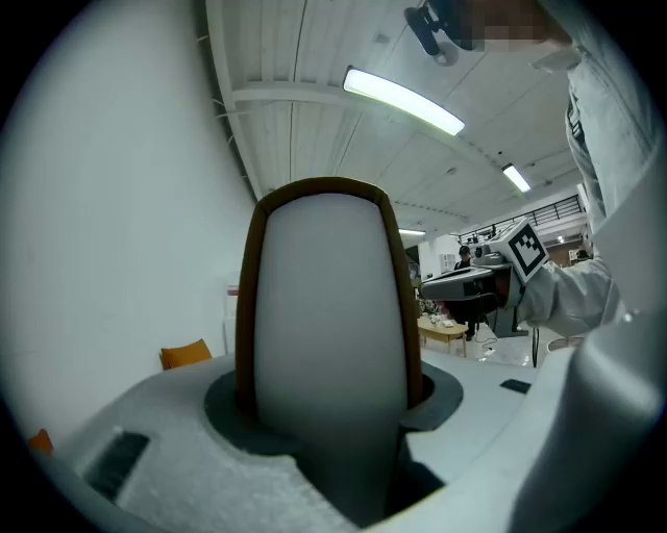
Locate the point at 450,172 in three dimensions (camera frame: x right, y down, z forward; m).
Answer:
(2.058, -1.626, 2.153)

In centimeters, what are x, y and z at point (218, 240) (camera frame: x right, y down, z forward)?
(-122.3, -24.6, 143.4)

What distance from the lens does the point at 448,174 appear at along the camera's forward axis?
2.219m

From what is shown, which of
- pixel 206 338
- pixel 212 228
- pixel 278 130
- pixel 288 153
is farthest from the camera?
pixel 288 153

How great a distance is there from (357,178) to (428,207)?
7.505 ft

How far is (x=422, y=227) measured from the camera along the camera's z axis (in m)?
4.683

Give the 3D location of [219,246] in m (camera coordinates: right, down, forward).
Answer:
(-1.229, -0.193, 1.462)

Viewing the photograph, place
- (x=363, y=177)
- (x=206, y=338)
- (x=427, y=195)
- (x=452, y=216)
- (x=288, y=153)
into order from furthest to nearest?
(x=452, y=216), (x=427, y=195), (x=363, y=177), (x=288, y=153), (x=206, y=338)

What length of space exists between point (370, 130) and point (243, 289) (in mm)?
2262

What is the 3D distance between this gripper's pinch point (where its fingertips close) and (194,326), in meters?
1.407

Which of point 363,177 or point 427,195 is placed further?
point 427,195

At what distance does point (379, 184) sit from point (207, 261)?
293.4cm

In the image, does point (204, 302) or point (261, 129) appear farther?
point (261, 129)

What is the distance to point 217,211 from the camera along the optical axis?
4.506 feet

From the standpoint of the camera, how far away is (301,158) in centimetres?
201.8

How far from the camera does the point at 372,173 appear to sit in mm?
2409

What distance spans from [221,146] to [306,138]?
3.346 ft

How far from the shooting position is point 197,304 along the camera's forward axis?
1008 millimetres

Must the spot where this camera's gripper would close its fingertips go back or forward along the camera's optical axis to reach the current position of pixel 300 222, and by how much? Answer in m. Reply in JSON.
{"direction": "back", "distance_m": 0.036}

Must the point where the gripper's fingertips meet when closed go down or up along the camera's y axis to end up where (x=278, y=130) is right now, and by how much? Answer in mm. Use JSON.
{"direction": "up", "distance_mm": 1652}

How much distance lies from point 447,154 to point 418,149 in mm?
508

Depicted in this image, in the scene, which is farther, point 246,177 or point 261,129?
point 246,177

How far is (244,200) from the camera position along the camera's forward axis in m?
2.231

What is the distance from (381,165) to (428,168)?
827 mm

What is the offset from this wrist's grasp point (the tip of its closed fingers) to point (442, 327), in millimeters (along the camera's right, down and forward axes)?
(1539, 853, 1781)

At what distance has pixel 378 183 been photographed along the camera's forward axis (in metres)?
2.708

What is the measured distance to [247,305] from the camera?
2.64 inches
